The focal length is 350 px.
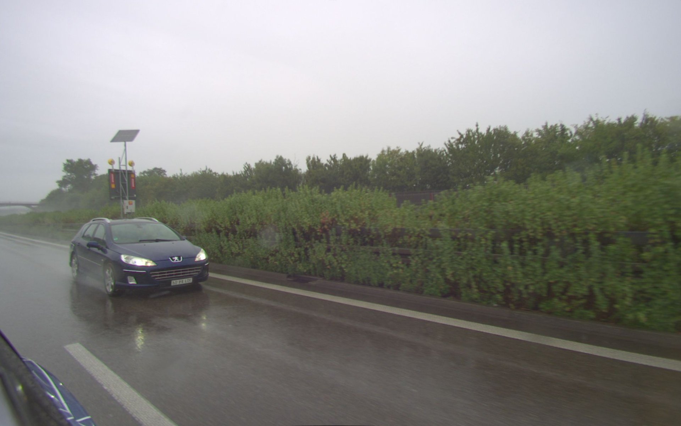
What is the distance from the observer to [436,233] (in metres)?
6.81

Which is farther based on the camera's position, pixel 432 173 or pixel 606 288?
pixel 432 173

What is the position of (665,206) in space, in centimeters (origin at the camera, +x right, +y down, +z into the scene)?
(427, -7, 458)

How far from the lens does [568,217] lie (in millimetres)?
5203

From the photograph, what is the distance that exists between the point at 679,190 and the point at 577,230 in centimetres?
121

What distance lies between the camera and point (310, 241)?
8970 mm

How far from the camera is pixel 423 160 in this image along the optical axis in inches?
1197

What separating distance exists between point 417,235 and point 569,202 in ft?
8.40

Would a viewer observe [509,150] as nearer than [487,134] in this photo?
Yes

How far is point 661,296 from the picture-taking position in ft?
14.6

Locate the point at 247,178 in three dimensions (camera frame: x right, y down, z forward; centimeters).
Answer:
(-1295, -477, 5223)

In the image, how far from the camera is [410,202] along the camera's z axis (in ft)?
26.2

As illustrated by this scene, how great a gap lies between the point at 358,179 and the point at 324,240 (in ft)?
97.0

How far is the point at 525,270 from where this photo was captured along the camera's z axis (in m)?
5.20

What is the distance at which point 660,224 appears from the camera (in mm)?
4617

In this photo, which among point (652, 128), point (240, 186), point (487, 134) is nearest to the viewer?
point (652, 128)

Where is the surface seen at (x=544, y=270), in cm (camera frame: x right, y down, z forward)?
(303, 82, 512)

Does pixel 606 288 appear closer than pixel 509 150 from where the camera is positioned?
Yes

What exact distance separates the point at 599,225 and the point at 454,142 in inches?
1103

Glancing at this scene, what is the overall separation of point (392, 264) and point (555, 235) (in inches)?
112

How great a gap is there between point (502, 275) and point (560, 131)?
87.1 feet

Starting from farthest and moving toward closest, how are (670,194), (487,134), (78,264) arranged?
1. (487,134)
2. (78,264)
3. (670,194)

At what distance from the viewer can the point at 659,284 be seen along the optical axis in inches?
174
